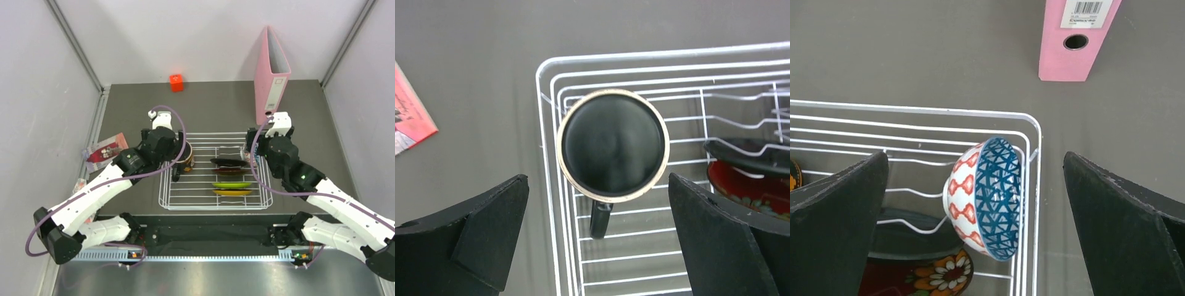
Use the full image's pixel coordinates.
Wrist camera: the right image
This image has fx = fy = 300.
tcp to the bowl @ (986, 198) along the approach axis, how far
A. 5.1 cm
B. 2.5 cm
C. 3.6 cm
A. 5.1 cm
